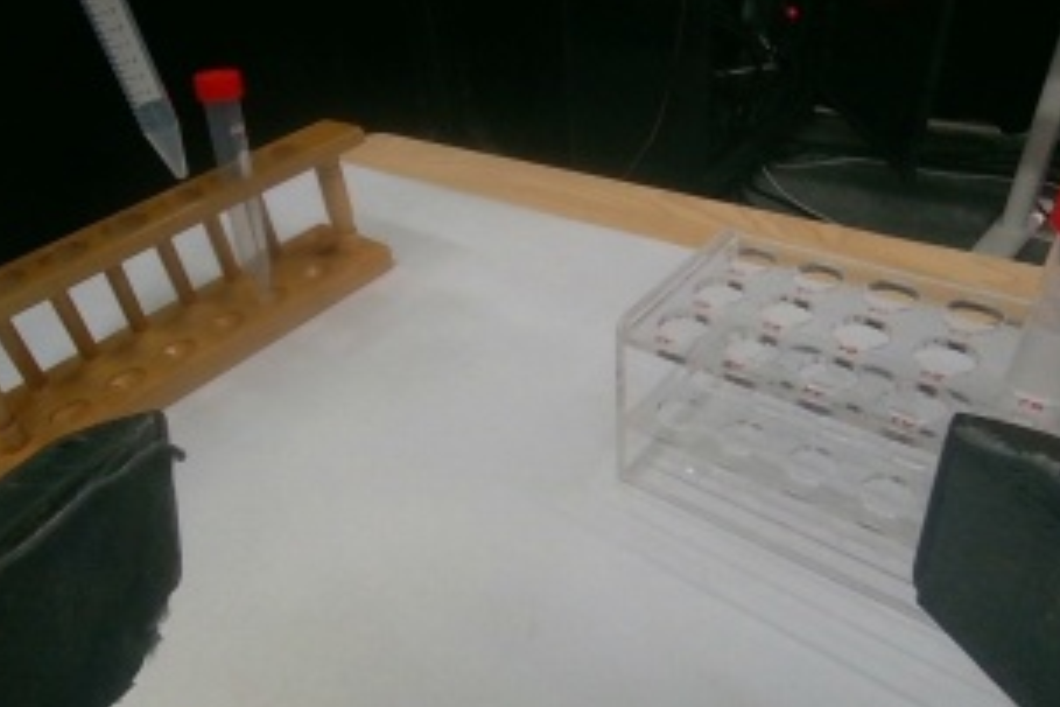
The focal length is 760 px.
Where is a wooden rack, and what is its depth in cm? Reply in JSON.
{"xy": [131, 372], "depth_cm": 38.3}
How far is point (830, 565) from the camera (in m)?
0.253
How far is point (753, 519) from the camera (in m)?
0.271
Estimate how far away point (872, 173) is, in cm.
179.0
